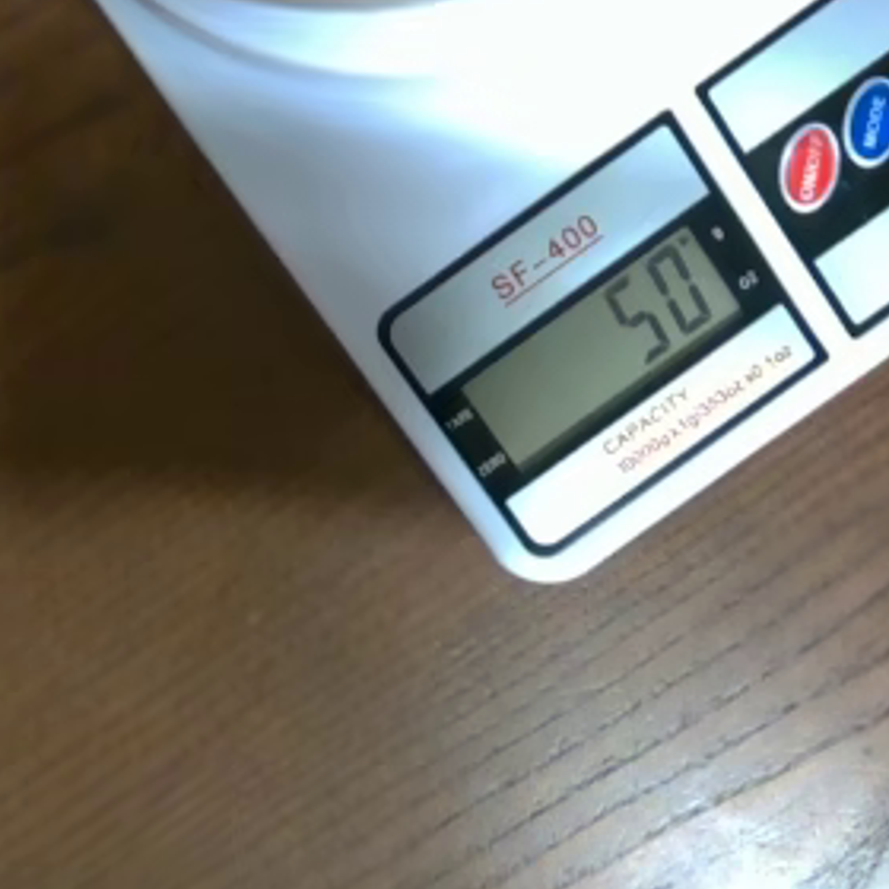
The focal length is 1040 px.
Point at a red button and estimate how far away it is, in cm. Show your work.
Position in the image: (811, 157)
Edge pixels: (811, 125), (811, 211)
Span in the image = 211 - 125 = 86 px
Actual span ~ 1.6 cm
Distance from the camera = focal length * actual span / span in the image = 1040 * 1.6 / 86 = 19.3 cm
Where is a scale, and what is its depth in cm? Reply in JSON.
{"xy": [630, 185], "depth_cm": 19.0}
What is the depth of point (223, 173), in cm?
18.7
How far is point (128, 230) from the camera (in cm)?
21.3
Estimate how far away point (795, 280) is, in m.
0.194
